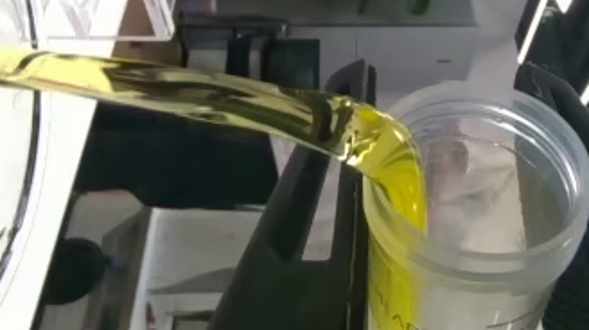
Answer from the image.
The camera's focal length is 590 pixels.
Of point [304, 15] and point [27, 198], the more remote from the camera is point [304, 15].
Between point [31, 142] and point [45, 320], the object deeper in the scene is point [45, 320].
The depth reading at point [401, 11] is 3.27 m.
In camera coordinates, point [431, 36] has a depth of 3.33 m.
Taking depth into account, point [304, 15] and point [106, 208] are 1.72 m apart.
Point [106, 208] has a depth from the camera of 2.03 m.
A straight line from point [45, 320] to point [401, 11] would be 2.34 m long.
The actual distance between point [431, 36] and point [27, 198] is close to 3.25 m.
